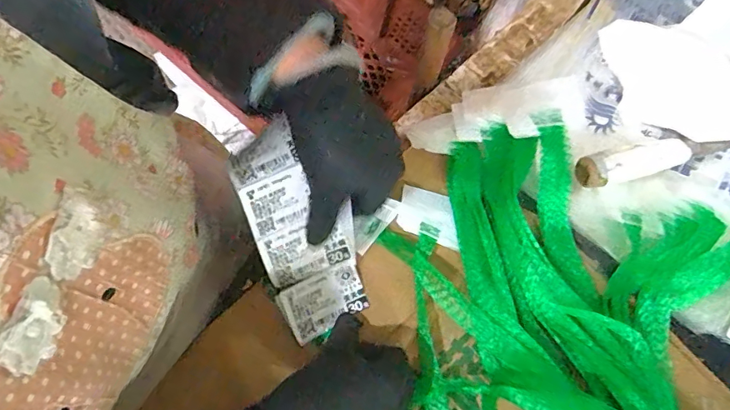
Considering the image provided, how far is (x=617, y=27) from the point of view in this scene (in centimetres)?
34.9

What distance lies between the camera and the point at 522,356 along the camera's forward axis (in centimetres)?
31.3

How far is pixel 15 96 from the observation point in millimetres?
168

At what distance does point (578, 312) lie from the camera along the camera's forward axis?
0.319 metres

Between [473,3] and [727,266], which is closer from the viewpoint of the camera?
[727,266]

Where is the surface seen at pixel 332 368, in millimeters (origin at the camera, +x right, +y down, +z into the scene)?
(-23, 120, 343)

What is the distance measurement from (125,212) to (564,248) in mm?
297

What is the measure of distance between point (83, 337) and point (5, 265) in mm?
71

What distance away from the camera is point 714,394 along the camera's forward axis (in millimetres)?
336

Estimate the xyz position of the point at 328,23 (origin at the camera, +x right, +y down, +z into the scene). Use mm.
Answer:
(-22, -108, 281)

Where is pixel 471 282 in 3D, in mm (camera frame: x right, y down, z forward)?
(76, 56, 338)

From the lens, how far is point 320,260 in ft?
1.130

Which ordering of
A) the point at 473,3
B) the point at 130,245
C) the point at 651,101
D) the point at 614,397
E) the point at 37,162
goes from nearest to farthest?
the point at 37,162
the point at 130,245
the point at 614,397
the point at 651,101
the point at 473,3

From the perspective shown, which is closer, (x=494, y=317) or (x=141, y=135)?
(x=141, y=135)

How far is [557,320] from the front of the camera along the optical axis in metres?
0.327

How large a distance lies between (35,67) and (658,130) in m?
0.410

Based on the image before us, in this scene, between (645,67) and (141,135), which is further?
(645,67)

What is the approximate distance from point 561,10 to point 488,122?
0.499ft

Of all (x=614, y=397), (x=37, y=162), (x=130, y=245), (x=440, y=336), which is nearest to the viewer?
(x=37, y=162)

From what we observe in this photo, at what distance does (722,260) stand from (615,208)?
74mm

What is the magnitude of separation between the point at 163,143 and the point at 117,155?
0.121 feet

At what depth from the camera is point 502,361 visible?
12.51 inches

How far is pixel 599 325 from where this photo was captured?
32.0cm
